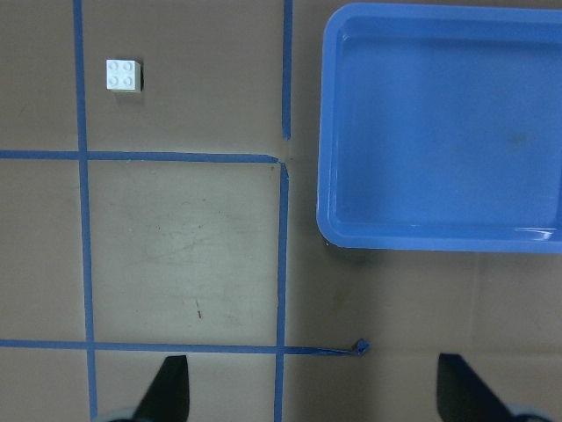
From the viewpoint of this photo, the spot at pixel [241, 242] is 50 cm away.
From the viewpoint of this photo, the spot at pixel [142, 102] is 48 cm away.
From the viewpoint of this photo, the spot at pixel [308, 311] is 51 cm away.
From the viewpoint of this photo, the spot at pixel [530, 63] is 47 cm away.
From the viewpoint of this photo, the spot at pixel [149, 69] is 47 cm away.
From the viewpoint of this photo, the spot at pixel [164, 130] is 48 cm away.
